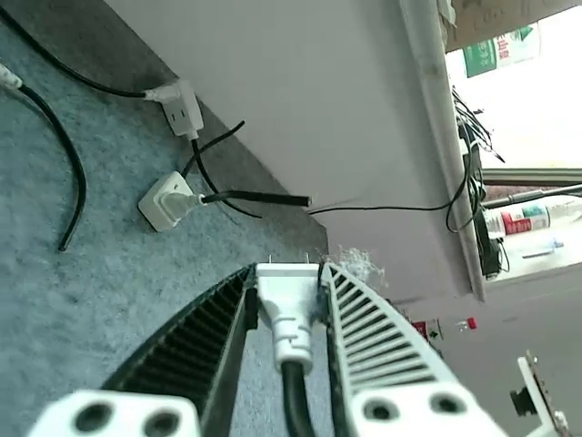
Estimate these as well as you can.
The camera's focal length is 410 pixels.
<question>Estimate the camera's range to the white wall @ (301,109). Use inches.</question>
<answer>That's 19.3 inches.</answer>
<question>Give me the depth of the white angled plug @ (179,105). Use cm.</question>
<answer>I'd estimate 39.5 centimeters.</answer>
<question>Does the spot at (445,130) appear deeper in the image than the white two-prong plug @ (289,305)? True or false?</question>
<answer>true</answer>
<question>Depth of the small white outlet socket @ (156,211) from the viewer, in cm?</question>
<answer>It's 33.6 centimeters away.</answer>
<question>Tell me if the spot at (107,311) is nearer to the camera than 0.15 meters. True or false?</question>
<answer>false</answer>
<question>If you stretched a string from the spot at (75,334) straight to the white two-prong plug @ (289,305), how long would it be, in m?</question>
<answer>Best guess: 0.195 meters.</answer>
